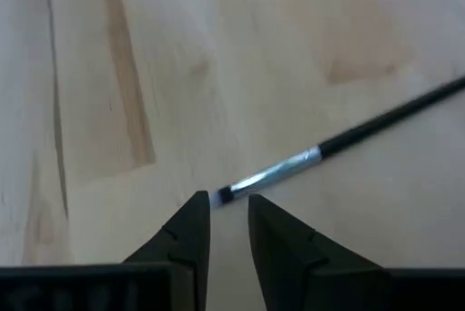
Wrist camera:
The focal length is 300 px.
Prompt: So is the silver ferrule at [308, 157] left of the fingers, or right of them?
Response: Right.

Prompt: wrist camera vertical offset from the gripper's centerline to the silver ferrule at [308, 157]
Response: 1.1 centimeters up.

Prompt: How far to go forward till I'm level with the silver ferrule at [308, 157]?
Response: 2.1 centimeters.

